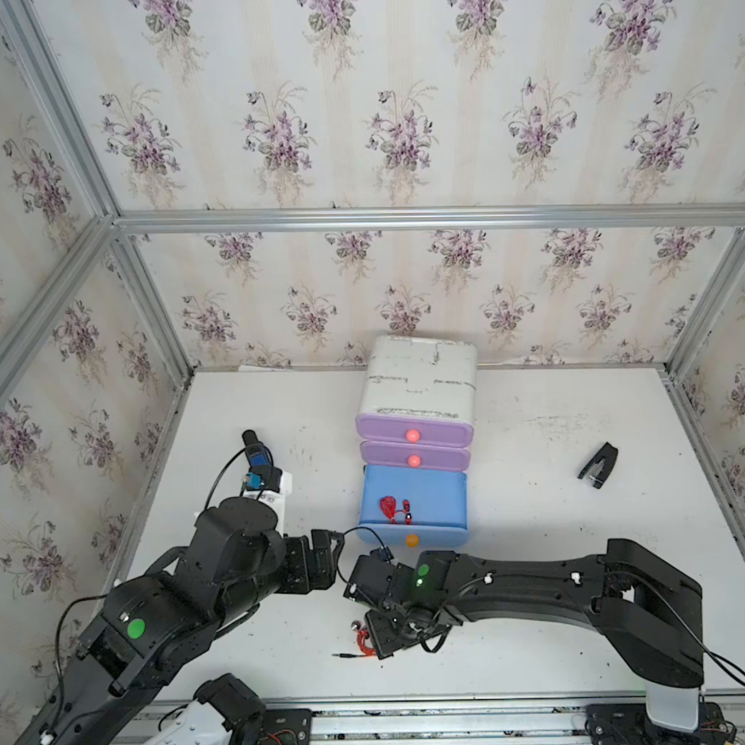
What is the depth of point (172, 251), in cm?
103.1
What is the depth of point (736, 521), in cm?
101.5
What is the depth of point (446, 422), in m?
0.846
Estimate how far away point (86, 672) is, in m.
0.417
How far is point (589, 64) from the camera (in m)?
0.811
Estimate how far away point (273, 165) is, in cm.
91.4
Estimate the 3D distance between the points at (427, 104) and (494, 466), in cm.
66.5
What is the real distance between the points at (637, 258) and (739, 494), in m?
0.530
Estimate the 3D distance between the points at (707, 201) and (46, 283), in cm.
114.9
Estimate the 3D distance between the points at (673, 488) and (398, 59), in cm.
91.3
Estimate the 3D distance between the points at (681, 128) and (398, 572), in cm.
86.7
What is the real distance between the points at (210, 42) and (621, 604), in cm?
93.3
